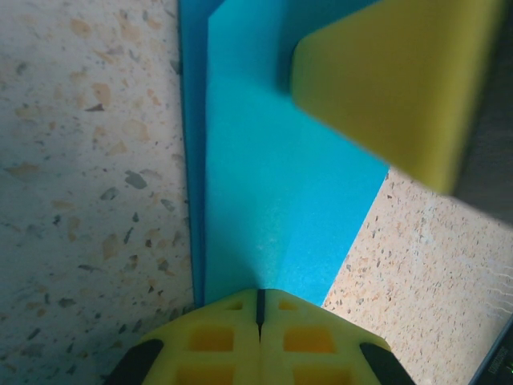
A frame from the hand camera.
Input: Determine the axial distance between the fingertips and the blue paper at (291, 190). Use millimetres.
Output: 15
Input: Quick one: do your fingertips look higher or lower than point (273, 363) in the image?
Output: higher
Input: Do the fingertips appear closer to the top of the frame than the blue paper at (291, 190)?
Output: no
